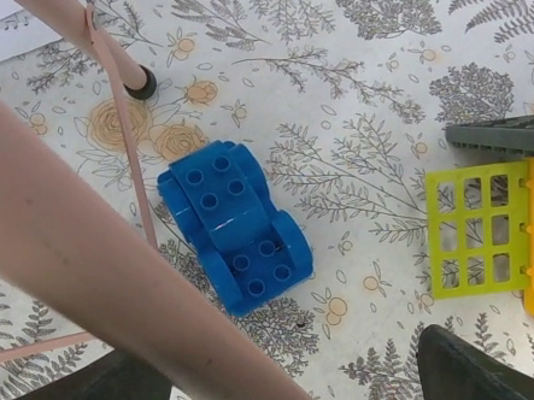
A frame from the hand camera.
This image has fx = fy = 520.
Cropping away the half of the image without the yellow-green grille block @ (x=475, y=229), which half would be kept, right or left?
Right.

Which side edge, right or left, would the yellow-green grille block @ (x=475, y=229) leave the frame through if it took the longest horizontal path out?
Left.

